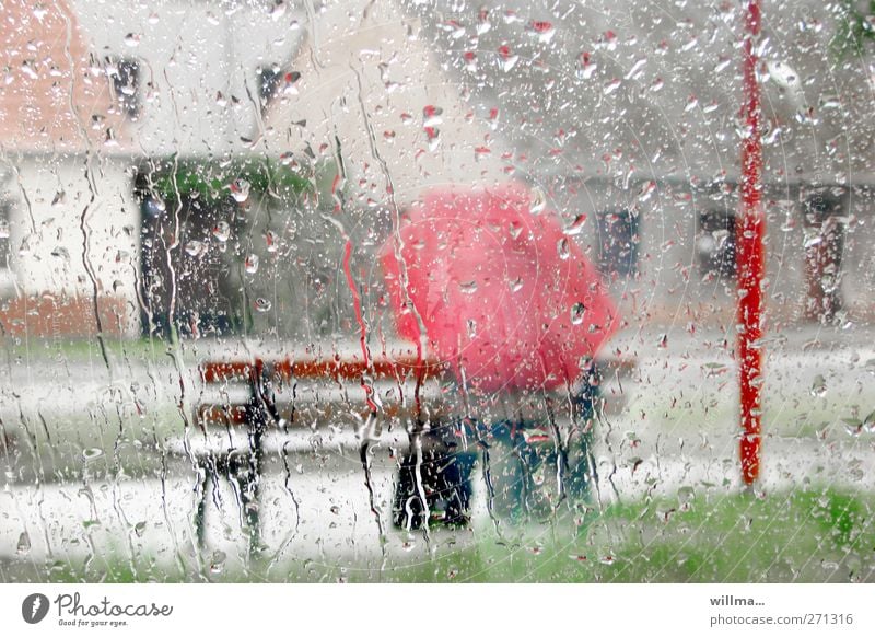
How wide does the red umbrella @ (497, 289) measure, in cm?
approximately 94.9 centimeters

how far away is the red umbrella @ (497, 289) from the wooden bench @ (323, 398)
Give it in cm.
approximately 83.8 centimeters

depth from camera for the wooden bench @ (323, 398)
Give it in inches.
approximately 132.1 inches

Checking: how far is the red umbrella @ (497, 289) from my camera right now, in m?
approximately 3.388 meters

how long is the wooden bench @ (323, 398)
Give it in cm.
approximately 185.2 centimeters

